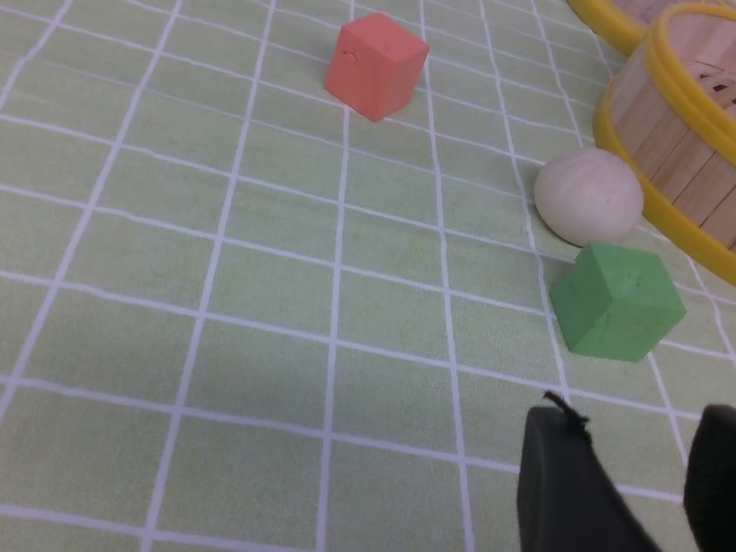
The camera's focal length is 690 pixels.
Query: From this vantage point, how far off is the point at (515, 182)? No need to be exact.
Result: 37 centimeters
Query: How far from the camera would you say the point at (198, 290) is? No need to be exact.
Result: 25 centimeters
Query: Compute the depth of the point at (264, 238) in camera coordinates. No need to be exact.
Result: 28 centimeters
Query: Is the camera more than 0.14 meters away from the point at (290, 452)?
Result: yes
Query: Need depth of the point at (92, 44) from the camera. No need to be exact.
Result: 32 centimeters
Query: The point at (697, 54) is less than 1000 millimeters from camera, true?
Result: yes
